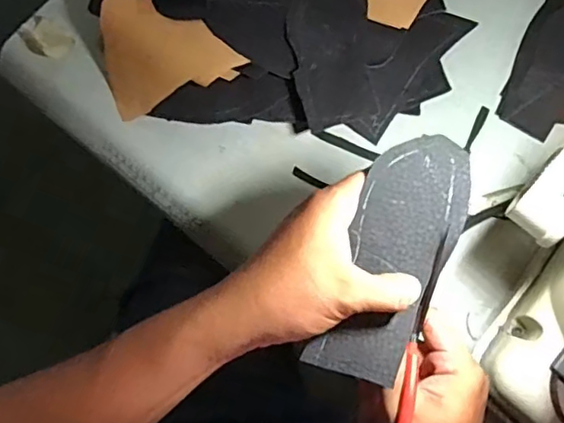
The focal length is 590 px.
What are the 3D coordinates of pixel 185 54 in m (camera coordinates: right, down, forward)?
(-0.096, -0.157, 0.590)

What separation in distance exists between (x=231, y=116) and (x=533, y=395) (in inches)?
14.97

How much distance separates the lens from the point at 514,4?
0.625m

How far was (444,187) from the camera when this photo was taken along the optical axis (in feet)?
1.311

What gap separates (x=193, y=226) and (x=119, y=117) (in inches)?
5.68

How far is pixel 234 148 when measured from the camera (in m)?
0.611

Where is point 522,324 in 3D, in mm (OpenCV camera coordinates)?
(199, 93, 473)

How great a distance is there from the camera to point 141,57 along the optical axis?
23.68 inches

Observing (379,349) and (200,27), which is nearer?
(379,349)

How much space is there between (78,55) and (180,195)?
194 millimetres

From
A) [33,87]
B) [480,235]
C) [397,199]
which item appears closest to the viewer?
[397,199]

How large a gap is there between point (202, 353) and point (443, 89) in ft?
1.296

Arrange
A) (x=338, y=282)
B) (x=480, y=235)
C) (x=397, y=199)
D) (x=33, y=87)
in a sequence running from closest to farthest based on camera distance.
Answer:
(x=338, y=282), (x=397, y=199), (x=480, y=235), (x=33, y=87)

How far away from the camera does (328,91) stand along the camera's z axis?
56.9 cm

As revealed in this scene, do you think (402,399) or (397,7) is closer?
(402,399)

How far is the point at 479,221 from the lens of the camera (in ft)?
1.854

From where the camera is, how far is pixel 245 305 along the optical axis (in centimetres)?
35.3

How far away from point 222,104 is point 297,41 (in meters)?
0.098

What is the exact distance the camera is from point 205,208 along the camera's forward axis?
607 millimetres

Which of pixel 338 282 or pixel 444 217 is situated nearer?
pixel 338 282

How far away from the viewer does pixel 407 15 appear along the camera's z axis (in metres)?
0.590

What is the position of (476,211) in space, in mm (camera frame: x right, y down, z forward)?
(191, 0, 564)

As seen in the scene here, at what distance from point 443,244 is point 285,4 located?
0.322m
